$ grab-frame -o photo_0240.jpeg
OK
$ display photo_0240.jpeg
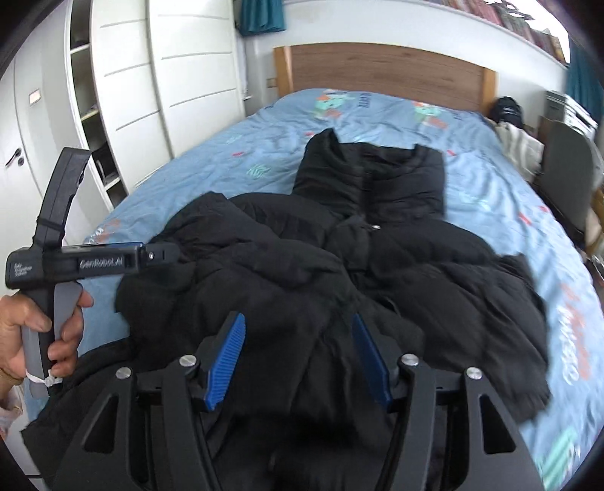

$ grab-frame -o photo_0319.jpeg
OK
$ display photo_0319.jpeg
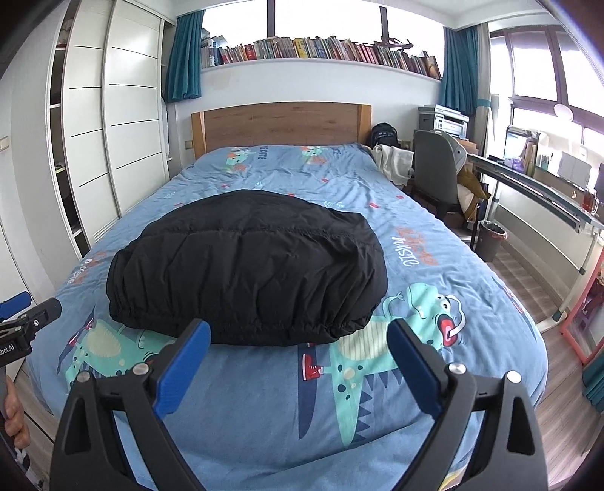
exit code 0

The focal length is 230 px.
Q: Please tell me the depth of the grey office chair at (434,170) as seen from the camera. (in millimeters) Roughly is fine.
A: 1246
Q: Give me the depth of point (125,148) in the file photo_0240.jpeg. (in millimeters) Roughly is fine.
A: 799
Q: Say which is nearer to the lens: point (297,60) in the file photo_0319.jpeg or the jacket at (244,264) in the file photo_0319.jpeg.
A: jacket at (244,264) in the file photo_0319.jpeg
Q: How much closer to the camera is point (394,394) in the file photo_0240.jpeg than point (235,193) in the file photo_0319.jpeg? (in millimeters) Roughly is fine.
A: 448
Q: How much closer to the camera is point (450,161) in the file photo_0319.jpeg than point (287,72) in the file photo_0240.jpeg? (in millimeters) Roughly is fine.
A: 209
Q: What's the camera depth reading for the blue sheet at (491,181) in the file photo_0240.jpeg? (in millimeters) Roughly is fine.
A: 489
